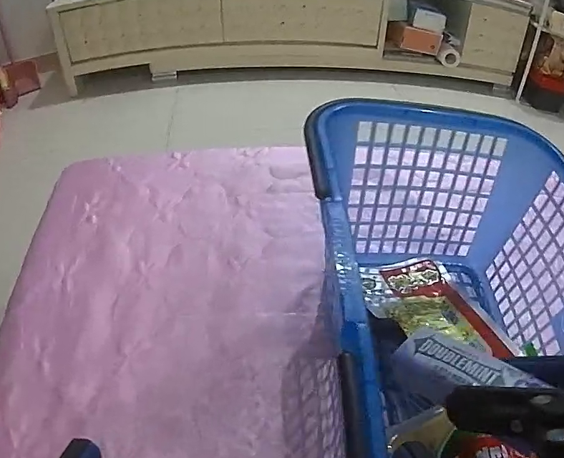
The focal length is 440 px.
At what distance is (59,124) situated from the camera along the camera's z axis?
4.316 ft

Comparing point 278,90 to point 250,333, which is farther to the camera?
point 278,90

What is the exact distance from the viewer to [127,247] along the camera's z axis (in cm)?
34.0

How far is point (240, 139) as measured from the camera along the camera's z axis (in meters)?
1.230

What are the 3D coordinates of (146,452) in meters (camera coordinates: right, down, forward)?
(-0.079, 0.129, 0.224)

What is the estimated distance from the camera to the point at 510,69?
1.537 meters

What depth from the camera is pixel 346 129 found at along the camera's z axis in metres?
0.267

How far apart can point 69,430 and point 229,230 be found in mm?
198

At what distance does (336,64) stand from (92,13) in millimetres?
852

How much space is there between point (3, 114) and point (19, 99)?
110 millimetres

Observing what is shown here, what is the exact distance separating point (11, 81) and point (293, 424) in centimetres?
184.1

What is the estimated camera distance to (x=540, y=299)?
261 millimetres

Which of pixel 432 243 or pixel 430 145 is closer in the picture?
pixel 430 145

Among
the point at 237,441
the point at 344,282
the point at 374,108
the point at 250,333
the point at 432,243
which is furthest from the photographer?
the point at 432,243

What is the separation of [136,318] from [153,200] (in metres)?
0.127

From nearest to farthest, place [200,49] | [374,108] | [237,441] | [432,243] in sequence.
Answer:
[237,441] → [374,108] → [432,243] → [200,49]

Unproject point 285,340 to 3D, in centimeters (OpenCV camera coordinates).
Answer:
(0.3, 7.5, 28.7)

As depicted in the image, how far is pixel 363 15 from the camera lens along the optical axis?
1.382 m

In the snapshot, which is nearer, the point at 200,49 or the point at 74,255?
the point at 74,255

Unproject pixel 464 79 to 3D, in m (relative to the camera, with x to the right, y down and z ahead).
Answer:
(0.752, -0.649, 1.644)

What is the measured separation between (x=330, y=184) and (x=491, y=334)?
0.151 metres

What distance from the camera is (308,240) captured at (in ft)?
1.167

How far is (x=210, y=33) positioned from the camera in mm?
1380
